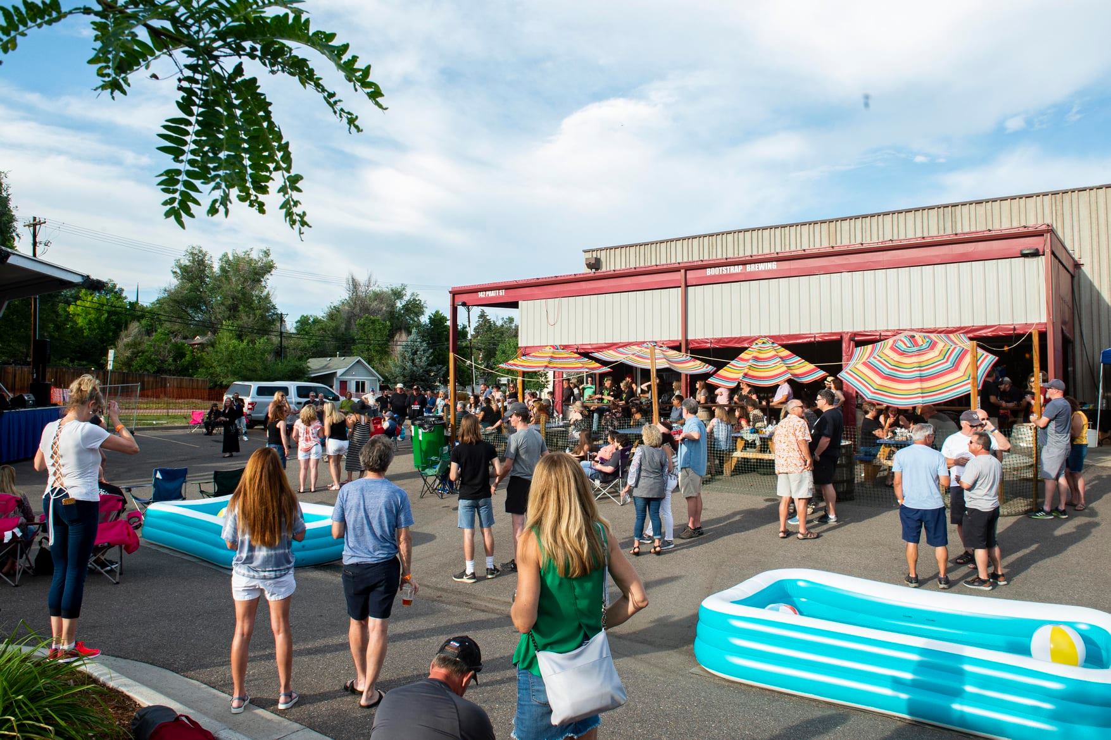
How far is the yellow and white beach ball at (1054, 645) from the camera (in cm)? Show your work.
Opposite edges: (1030, 645), (1085, 645)
Actual span ≈ 35.9 cm
Span in the image = 1085 - 1030 = 55 px
Focal length ≈ 720 px
Depth = focal length * actual span / span in the image = 720 * 35.9 / 55 = 470.0 cm
